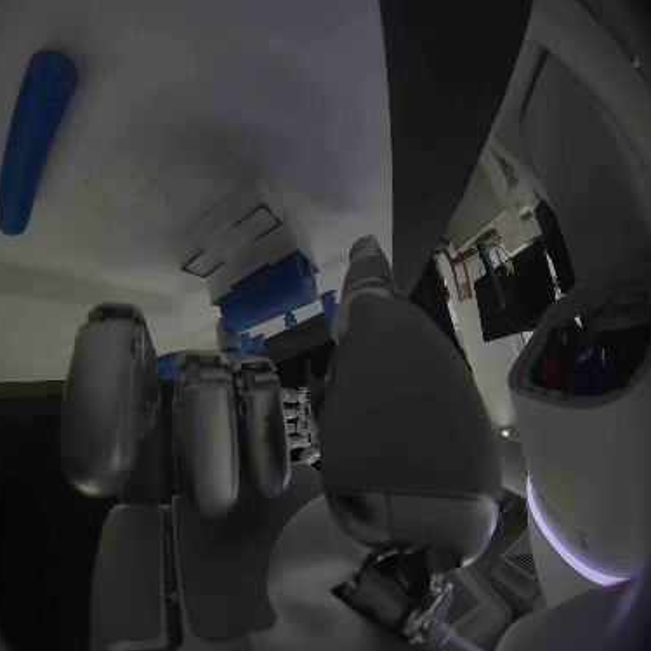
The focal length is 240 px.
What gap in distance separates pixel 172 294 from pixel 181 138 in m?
0.11

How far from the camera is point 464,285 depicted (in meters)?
2.45

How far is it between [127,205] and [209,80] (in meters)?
0.06

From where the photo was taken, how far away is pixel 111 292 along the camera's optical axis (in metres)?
0.10

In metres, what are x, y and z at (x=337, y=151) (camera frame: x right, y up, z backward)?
(0.008, 0.067, -0.101)

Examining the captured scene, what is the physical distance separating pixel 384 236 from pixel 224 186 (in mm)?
151

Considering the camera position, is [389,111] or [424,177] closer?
[389,111]

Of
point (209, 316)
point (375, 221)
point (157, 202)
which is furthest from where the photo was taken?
point (209, 316)

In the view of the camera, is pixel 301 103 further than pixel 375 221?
No

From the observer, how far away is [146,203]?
0.247 ft

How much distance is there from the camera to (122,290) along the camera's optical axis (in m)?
0.11

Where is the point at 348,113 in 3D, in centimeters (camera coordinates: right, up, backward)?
(1.2, 7.1, -8.4)

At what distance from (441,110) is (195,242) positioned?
0.14 m

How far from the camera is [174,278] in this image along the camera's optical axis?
13.1 cm

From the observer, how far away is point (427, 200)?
0.573 ft

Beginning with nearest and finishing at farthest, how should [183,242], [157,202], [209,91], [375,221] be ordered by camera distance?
[209,91]
[157,202]
[183,242]
[375,221]

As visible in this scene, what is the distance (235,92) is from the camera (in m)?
0.06

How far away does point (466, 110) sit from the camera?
98 mm

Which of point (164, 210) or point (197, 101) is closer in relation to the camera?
point (197, 101)

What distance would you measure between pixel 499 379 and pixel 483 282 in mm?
1820

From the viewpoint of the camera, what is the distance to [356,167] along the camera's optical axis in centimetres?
11.5

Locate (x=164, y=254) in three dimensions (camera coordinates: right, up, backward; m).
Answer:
(-0.089, 0.033, -0.107)

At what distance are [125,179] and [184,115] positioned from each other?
32 mm
